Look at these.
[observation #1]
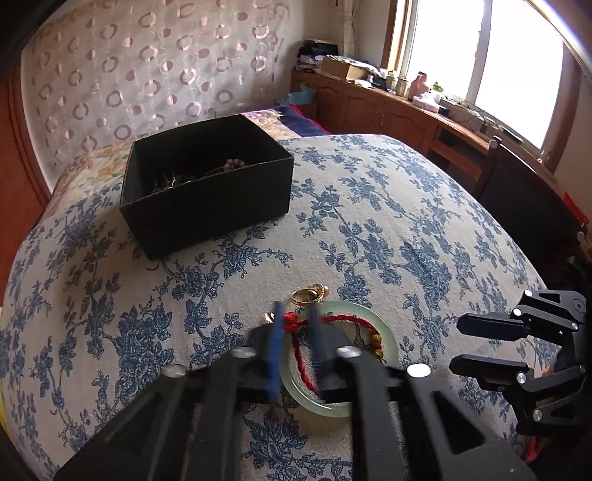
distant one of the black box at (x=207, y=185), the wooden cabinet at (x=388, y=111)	The wooden cabinet.
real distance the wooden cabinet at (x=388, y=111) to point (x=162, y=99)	1.717 meters.
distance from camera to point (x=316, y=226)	0.193 meters.
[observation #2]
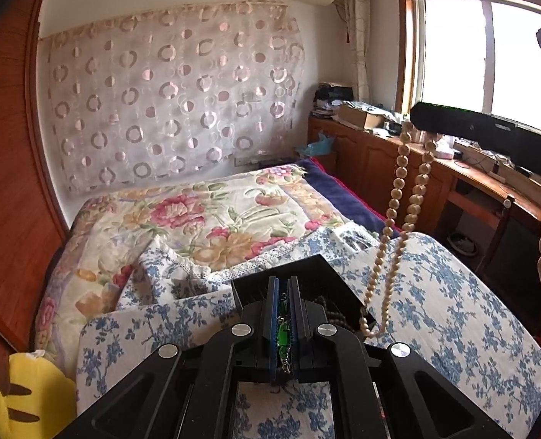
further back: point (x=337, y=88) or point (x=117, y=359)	Point (x=337, y=88).
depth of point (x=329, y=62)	1.905 meters.
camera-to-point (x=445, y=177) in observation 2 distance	1.058 meters.
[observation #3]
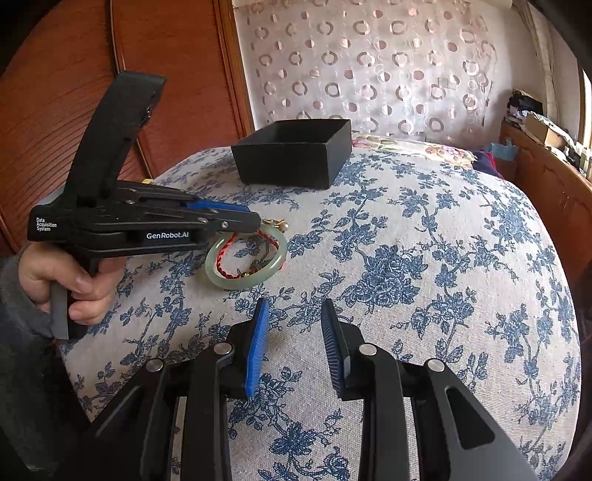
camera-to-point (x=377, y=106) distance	1.640 meters.
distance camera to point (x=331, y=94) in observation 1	1.458 meters.
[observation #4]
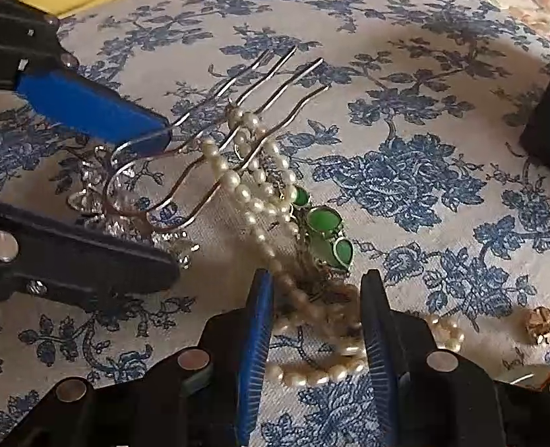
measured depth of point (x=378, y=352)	0.089 meters.
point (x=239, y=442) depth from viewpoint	0.070 meters.
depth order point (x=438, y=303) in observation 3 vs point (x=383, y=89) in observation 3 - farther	Point (x=383, y=89) in observation 3.
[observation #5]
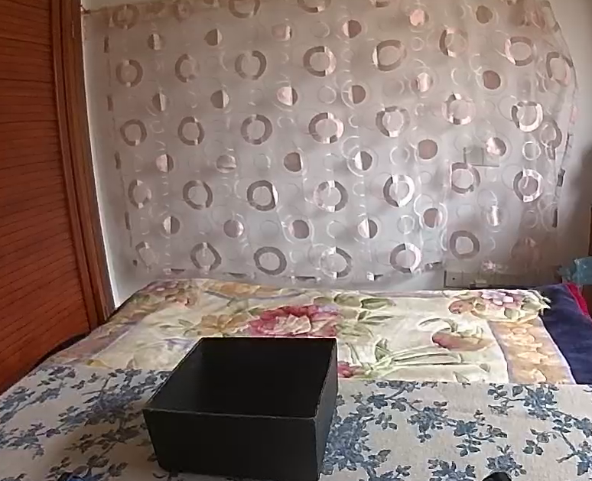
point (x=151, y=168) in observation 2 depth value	1.808 meters.
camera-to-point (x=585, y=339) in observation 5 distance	1.083 meters.
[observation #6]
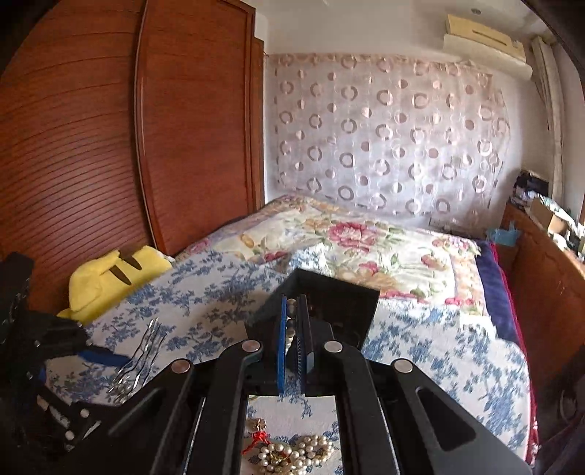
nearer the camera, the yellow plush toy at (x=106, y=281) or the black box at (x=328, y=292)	The black box.
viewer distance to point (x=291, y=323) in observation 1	0.125 meters.
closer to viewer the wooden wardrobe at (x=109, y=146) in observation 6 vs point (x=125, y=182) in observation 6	The wooden wardrobe at (x=109, y=146) in observation 6.
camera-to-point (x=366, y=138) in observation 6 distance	1.755 meters.
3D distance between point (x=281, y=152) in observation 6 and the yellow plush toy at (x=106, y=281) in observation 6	2.060 meters.
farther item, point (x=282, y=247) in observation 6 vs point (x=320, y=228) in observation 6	Point (x=320, y=228) in observation 6.
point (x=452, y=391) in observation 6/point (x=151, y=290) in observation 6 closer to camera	Point (x=452, y=391) in observation 6.
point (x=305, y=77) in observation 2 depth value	1.914 meters.
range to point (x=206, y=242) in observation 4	0.145 meters.
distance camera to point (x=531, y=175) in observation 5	2.003 meters.
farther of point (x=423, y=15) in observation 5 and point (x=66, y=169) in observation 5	Point (x=423, y=15) in observation 5.
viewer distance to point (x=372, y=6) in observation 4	0.256 meters.
